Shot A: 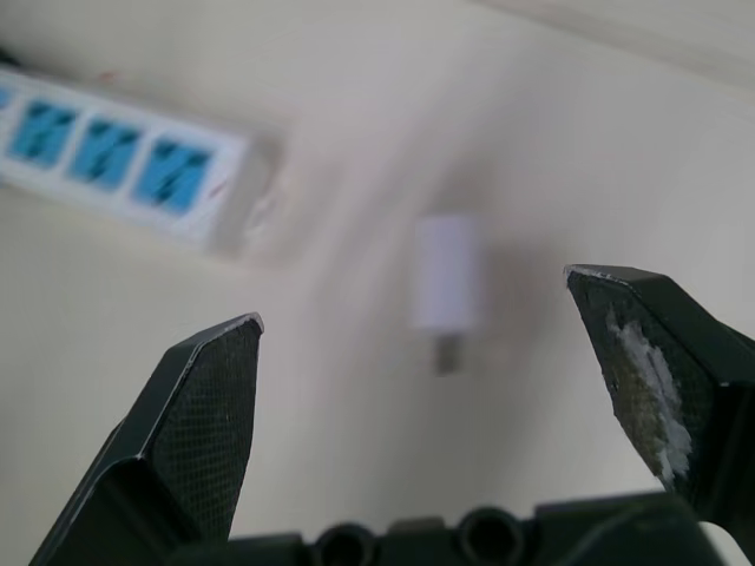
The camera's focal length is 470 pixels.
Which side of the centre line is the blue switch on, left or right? left
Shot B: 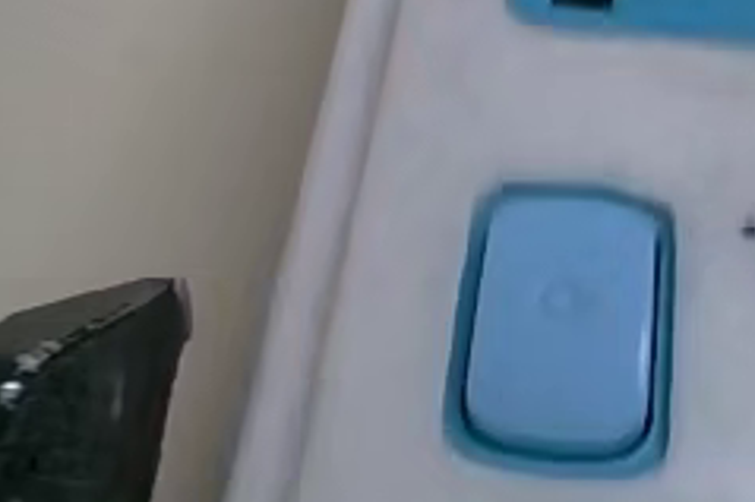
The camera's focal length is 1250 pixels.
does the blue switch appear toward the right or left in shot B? right
